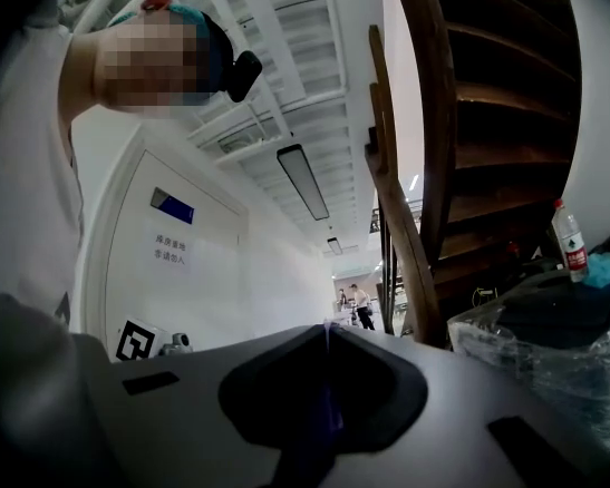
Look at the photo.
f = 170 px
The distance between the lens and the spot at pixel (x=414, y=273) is 0.9 m.
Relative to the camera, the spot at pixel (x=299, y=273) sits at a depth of 2.7 m.
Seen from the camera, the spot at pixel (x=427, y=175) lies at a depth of 0.7 m.
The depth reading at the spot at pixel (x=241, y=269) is 1.4 m.
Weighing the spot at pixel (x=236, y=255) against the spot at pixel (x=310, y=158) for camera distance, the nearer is the spot at pixel (x=236, y=255).
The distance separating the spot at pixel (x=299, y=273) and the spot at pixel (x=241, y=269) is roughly 1.4 m.
